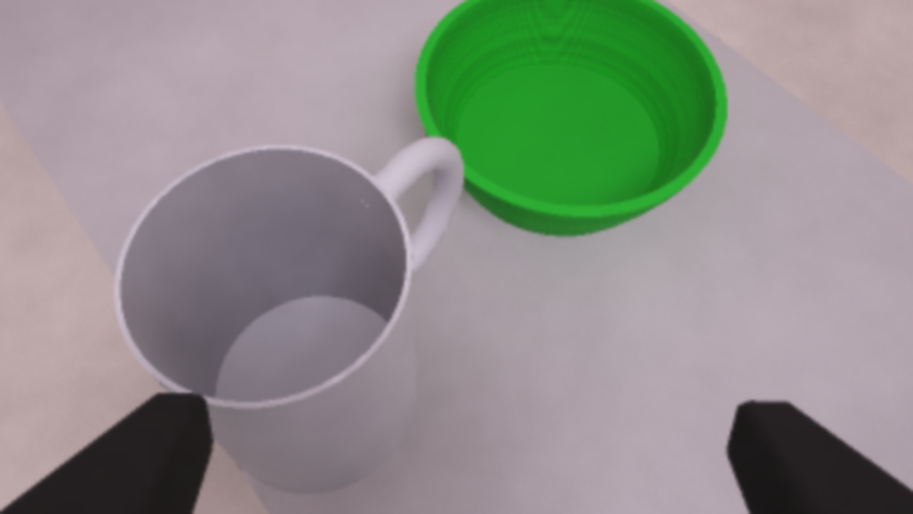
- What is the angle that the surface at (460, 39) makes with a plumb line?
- about 17°
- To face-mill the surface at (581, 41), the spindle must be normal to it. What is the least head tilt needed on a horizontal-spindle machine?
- about 23°
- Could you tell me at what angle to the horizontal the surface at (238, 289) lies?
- about 89°
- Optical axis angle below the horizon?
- about 62°
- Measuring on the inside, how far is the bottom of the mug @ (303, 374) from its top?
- about 9.1 centimeters
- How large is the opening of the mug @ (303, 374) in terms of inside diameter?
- about 7.0 centimeters
